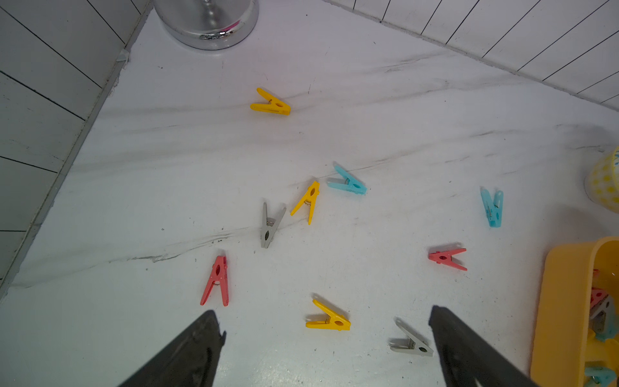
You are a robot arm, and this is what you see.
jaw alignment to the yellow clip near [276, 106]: 2.4 in to the left, 2.0 in up.
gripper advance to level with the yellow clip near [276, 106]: 10.8 in.
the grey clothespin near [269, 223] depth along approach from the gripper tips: 7.1 in.
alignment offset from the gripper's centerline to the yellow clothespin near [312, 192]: 0.3 in to the left, 1.9 in down.
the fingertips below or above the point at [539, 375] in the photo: Above.
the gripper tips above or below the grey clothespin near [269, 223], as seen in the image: Below.
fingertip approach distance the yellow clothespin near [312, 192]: 8.3 in.
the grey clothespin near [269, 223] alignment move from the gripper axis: 2.5 in to the left, 3.0 in down.
